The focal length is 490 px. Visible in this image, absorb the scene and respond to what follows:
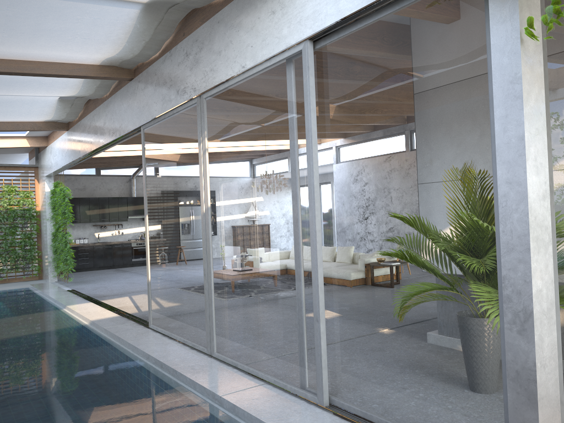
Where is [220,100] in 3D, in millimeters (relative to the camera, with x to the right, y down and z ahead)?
(-607, -1087, 4782)

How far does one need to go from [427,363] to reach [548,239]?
103 centimetres

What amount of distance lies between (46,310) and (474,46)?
846cm

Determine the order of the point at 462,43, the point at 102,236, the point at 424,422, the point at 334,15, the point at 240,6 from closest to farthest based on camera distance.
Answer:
the point at 462,43 < the point at 424,422 < the point at 334,15 < the point at 240,6 < the point at 102,236

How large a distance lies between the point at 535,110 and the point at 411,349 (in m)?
1.55

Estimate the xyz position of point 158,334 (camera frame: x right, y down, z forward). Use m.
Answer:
(-1.57, 1.56, 6.22)

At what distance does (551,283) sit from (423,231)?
749mm

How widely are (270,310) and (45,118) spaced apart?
741cm

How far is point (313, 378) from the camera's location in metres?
3.70

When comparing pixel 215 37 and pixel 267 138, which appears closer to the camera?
pixel 267 138

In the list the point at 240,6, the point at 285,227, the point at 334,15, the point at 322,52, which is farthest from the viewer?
the point at 240,6

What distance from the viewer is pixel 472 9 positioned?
2614mm

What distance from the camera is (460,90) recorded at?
2688 millimetres

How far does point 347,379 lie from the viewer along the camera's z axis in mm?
3515

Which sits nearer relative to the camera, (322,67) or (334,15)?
(334,15)

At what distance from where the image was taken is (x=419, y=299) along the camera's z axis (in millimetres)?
2964

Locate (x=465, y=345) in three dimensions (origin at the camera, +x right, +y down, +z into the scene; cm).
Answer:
(102, 74, 271)

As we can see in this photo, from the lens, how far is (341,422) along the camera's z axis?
335 centimetres

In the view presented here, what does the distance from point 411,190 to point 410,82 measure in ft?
2.15

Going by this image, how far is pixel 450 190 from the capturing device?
9.05 ft

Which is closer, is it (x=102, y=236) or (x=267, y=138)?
(x=267, y=138)

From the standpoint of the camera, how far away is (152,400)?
13.4ft

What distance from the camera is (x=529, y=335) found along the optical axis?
232cm
